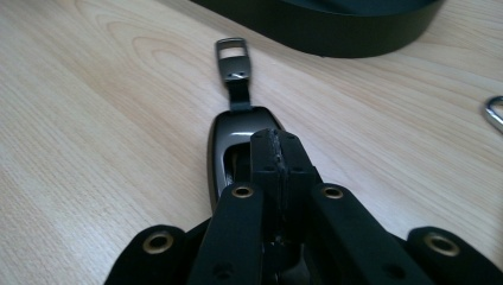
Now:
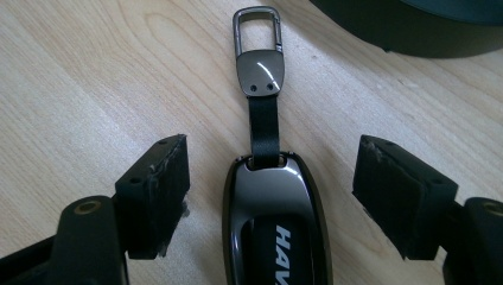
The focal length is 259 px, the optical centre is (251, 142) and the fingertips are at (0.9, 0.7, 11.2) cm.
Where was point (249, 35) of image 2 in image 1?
[226, 55]
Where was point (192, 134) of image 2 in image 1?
[184, 115]
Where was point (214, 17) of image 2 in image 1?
[201, 48]
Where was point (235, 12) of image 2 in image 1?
[215, 42]
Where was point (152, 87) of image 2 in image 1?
[154, 89]
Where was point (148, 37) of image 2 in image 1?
[153, 62]
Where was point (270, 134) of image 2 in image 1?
[243, 99]
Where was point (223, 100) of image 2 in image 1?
[209, 93]
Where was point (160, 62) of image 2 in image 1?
[161, 75]
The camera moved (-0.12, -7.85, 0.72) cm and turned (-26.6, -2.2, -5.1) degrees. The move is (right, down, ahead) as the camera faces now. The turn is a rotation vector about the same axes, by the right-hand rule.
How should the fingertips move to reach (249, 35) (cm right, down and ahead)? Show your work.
Match in image 1: (226, 55)
Lens distortion: small
With the camera's turn undone = (226, 55) rotated by (26.6, 2.2, 5.1) degrees = (246, -120)
Shift in y = -120 − 35 = -155 px
Pixels from centre = -120 − 142 = -262 px
Depth = (focal length × move down − pixels from centre × move ahead) ÷ shift = (259 × (-7.85) − (-262) × 0.72) ÷ (-155) = (-2033.15 − (-188.64)) ÷ (-155) = -1844.51 ÷ (-155) = 11.9 cm
Right of the camera = (x − centre x) × depth ÷ focal length = (249 − 251) × 11.9 ÷ 259 = -0.1 cm
Down from the camera = (y − centre y) × depth ÷ focal length = (35 − 142) × 11.9 ÷ 259 = -4.9 cm
Offset = (right, down, depth) − fingertips = (-0.1, -4.9, 11.9) − (0.9, 0.7, 11.2) = (-1.0, -5.6, 0.7) cm
Between the fingers? no
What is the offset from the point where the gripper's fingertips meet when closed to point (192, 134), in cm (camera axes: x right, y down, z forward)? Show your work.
Match in image 1: (184, 115)
Lens distortion: small
With the camera's turn undone = (184, 115) rotated by (26.6, 2.2, 5.1) degrees = (193, -29)
Shift in y = -29 − 134 = -163 px
Pixels from centre = -29 − 142 = -171 px
Depth = (focal length × move down − pixels from centre × move ahead) ÷ shift = (259 × (-7.85) − (-171) × 0.72) ÷ (-163) = (-2033.15 − (-123.12)) ÷ (-163) = -1910.03 ÷ (-163) = 11.7 cm
Right of the camera = (x − centre x) × depth ÷ focal length = (192 − 251) × 11.7 ÷ 259 = -2.7 cm
Down from the camera = (y − centre y) × depth ÷ focal length = (134 − 142) × 11.7 ÷ 259 = -0.4 cm
Offset = (right, down, depth) − fingertips = (-2.7, -0.4, 11.7) − (0.9, 0.7, 11.2) = (-3.6, -1.1, 0.5) cm
Between the fingers? maybe
